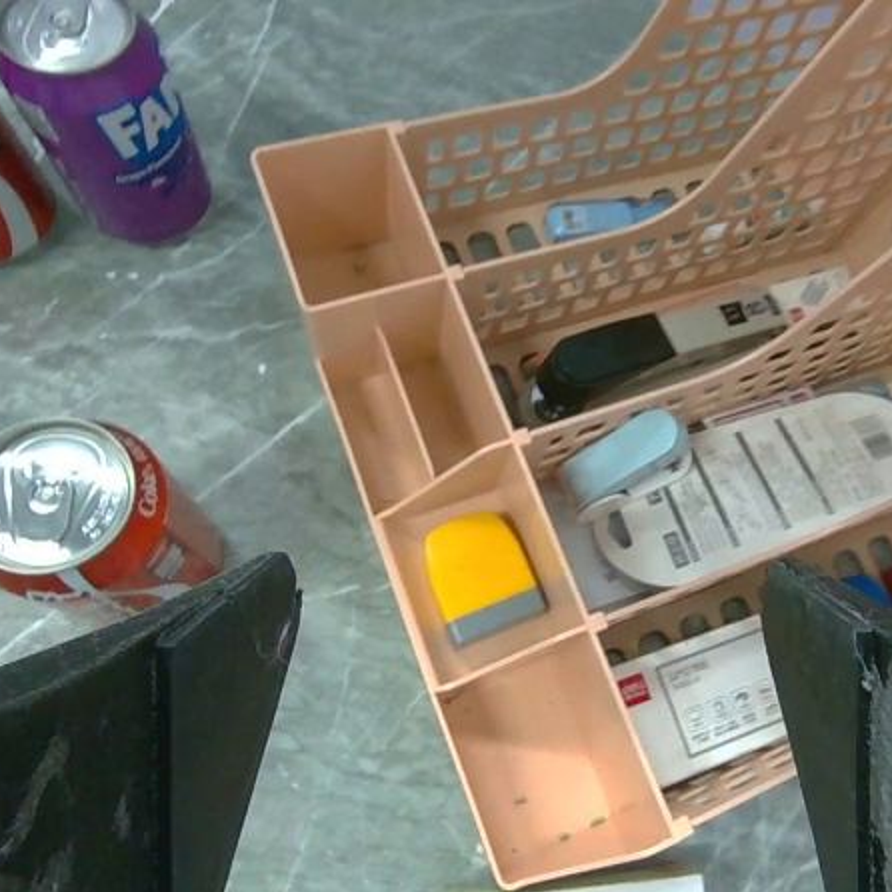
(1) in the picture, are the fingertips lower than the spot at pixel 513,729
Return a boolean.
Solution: False.
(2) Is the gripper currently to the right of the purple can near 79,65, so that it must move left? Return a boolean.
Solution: true
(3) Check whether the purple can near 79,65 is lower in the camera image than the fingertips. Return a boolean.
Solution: False.
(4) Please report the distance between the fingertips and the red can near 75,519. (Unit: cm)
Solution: That's about 18.8cm.
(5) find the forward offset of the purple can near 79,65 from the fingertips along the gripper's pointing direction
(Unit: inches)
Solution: Close to 9.5in.
